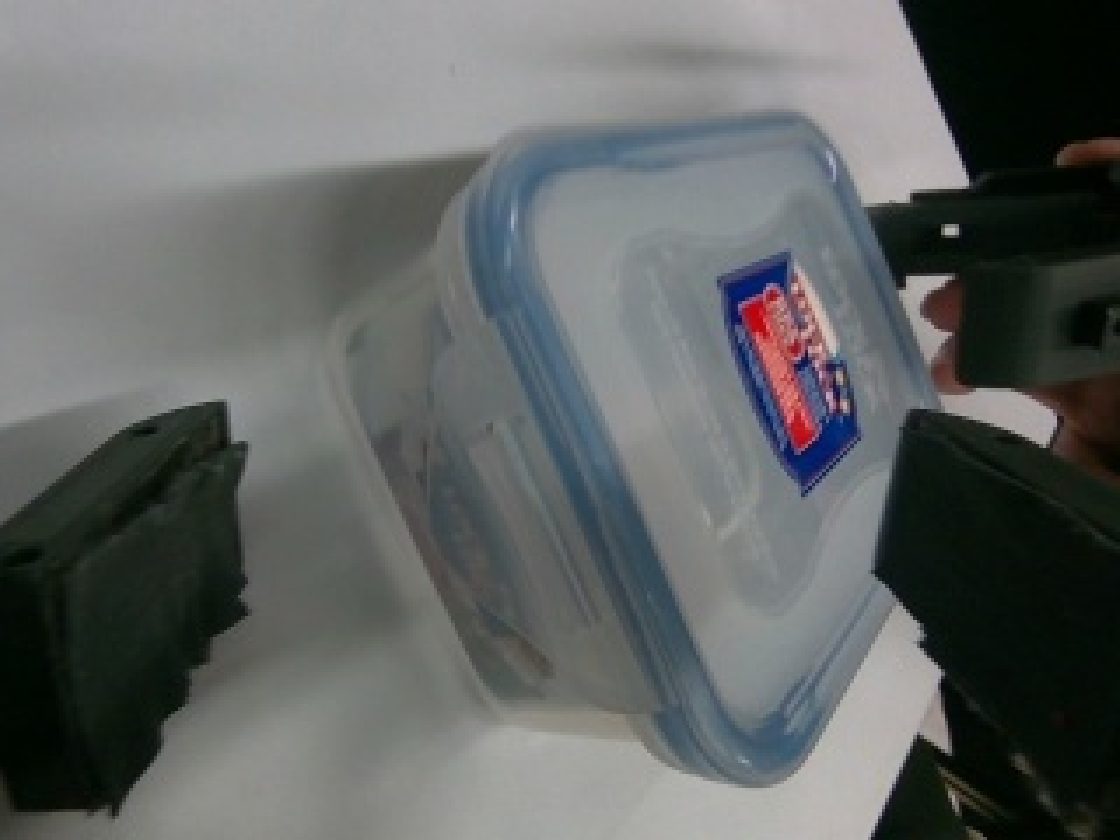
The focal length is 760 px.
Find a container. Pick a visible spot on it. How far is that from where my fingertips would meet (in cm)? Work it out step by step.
Where the fingertips would meet: pixel (559, 464), depth ≈ 11.2 cm
Container: pixel (635, 376), depth ≈ 9.9 cm
Ahead = object depth - fingertip depth = 9.9 - 11.2 = -1.3 cm
Right of the fingertips ≈ 0.9 cm
Down from the fingertips ≈ -1.2 cm
Distance = √(ahead² + right² + down²) = √((-1.3)² + 0.9² + (-1.2)²) = 2.0 cm
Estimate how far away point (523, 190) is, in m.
0.09
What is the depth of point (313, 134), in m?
0.14
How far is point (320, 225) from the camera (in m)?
0.14
